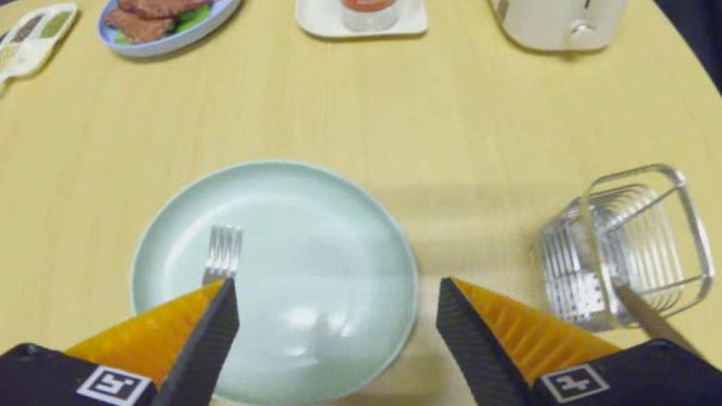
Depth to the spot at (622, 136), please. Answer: 31.4 cm
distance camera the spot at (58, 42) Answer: 42.3 cm
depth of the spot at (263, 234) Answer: 29.6 cm
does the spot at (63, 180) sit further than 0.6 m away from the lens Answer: Nope
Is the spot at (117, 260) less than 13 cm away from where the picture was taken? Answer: Nope
